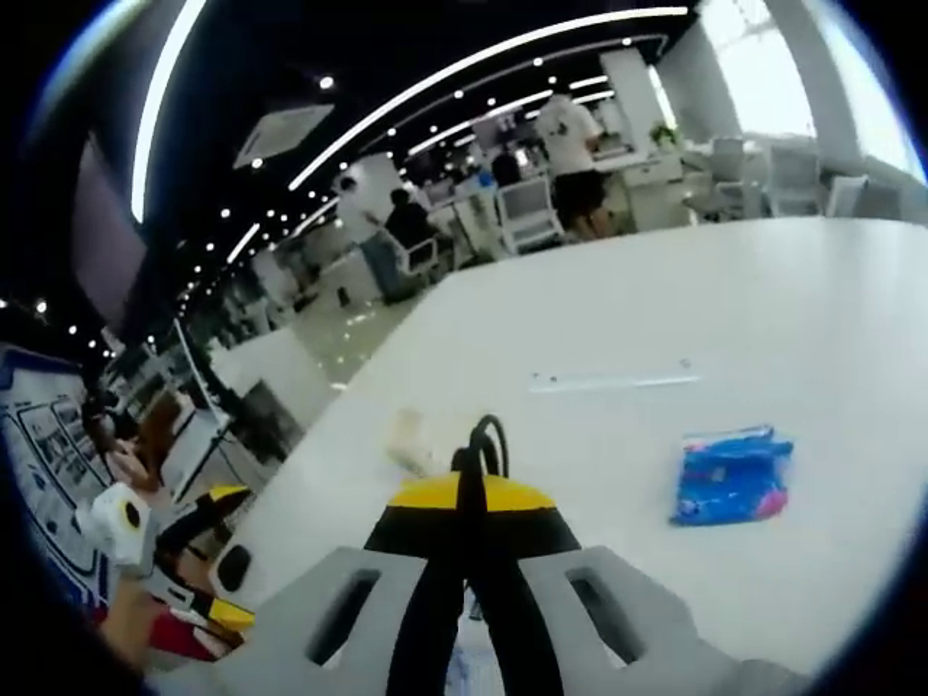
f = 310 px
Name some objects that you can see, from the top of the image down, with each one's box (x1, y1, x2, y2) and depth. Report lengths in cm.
green potted plant: [650, 122, 679, 151], 197.0 cm
white office chair: [497, 175, 564, 255], 220.7 cm
white office chair: [381, 229, 438, 281], 274.3 cm

